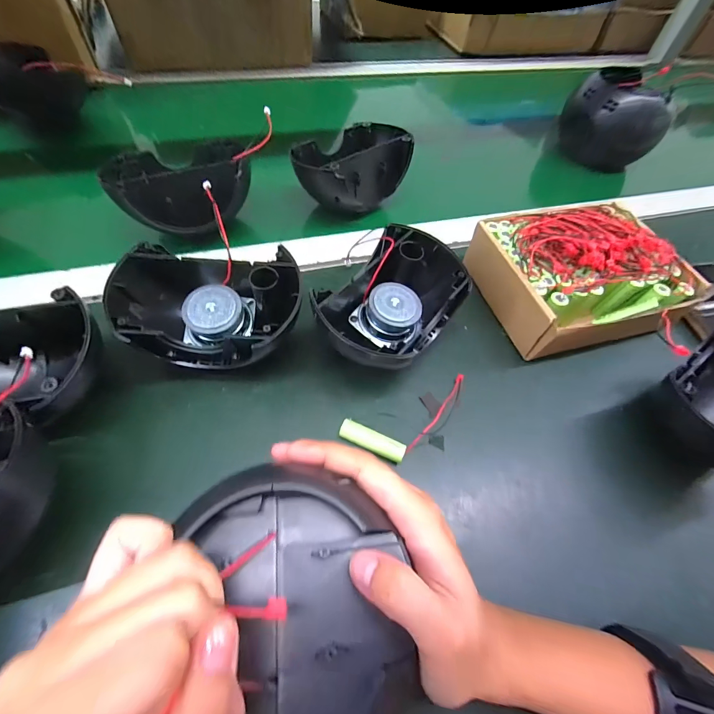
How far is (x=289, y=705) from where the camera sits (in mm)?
139

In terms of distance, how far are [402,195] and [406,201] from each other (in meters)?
0.016

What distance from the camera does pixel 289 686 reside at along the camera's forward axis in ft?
0.466

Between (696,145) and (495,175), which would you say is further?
(696,145)

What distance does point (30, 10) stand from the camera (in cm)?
48.0

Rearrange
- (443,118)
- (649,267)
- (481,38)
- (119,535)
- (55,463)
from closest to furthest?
1. (119,535)
2. (55,463)
3. (649,267)
4. (481,38)
5. (443,118)

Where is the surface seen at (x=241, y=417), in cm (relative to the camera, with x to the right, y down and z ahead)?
(-9.2, 4.8, 28.2)

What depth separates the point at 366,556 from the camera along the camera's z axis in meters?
0.153

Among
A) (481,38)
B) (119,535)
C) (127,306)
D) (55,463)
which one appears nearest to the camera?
(119,535)

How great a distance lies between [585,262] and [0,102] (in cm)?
69.3

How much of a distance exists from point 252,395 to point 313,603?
0.167 meters

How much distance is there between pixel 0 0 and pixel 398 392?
0.720m

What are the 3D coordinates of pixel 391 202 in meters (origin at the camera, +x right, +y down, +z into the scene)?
(0.087, -0.391, 0.894)

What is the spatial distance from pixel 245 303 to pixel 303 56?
55.5 cm

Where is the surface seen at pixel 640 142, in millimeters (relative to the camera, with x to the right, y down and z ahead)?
(374, -283, 466)

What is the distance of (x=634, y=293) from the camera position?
1.019 feet

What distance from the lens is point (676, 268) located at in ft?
1.037

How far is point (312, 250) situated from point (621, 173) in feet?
1.573

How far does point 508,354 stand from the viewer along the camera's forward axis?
1.070 feet

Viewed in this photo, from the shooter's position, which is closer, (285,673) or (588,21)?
(285,673)

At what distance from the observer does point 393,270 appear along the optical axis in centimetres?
30.9

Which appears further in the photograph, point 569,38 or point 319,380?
point 569,38

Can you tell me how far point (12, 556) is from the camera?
8.37 inches
